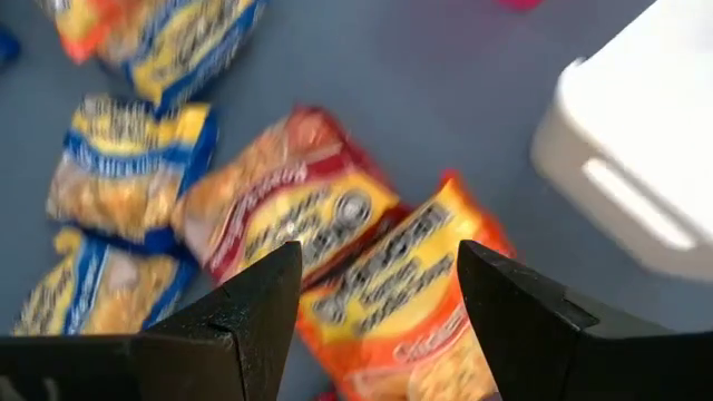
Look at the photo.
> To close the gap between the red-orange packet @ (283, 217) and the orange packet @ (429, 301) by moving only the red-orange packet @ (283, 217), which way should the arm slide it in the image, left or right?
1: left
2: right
2: right
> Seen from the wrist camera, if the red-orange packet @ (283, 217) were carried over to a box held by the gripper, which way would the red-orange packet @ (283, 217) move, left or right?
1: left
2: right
2: right
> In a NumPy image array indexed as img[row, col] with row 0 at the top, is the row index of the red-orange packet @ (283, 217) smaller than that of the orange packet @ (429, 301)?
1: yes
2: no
1: yes
